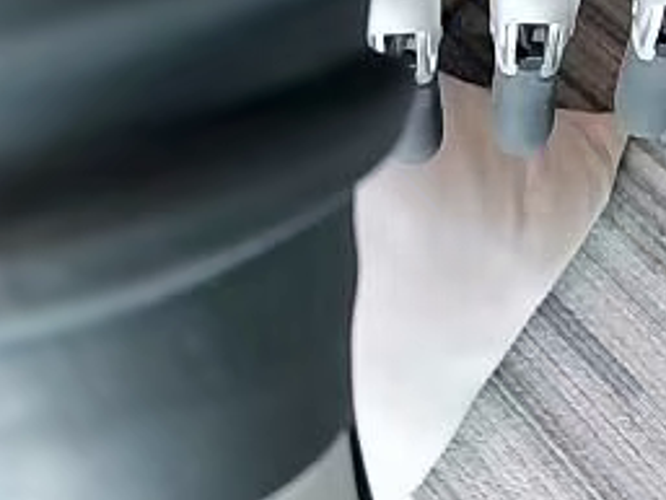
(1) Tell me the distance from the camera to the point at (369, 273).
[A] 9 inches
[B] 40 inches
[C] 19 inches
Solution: C
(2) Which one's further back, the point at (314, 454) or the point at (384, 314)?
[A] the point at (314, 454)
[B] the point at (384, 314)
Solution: B
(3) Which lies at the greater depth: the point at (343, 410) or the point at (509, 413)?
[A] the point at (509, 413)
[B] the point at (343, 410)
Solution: A
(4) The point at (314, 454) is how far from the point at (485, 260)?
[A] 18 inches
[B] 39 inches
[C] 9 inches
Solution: A
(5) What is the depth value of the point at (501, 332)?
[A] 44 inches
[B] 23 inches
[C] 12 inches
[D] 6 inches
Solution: B
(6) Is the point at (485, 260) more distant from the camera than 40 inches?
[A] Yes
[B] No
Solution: B
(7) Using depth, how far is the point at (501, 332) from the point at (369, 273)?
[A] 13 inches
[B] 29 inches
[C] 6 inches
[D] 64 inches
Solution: C
